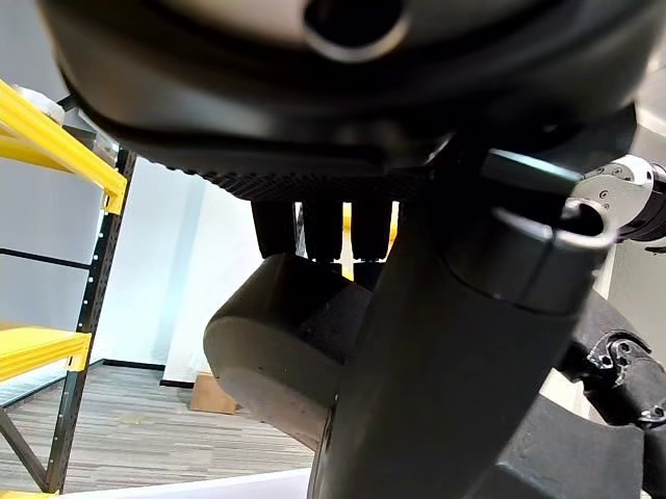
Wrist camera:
The z-distance from the camera to the spot at (x=130, y=36) is 6.4 cm.
In camera coordinates, the spot at (x=119, y=130) has a depth of 7.2 cm.
Straight-line distance, the spot at (x=433, y=95) to the spot at (x=438, y=474): 10.1 cm.
Comparing how far the spot at (x=438, y=474) and the spot at (x=433, y=95) are from the camera, the farther is the spot at (x=438, y=474).
The depth of the spot at (x=570, y=250) is 6.7 cm.
The scene depth at the spot at (x=179, y=56) is 6.5 cm.
The camera is separated from the spot at (x=505, y=55) by 6.3 cm.
The distance separating the spot at (x=130, y=36) and the spot at (x=119, y=130) is roughly 1.9 cm.
